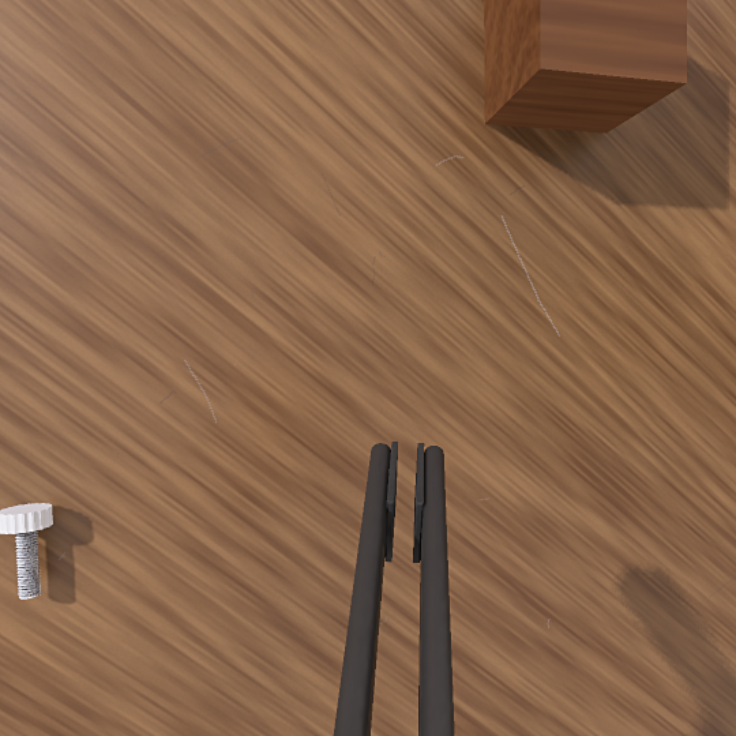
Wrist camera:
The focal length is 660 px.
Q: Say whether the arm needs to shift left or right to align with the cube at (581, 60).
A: right
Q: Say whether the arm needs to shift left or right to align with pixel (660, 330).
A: right
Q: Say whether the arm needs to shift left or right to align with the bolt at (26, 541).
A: left
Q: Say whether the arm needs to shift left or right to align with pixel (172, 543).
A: left
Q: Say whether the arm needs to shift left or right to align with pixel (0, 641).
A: left
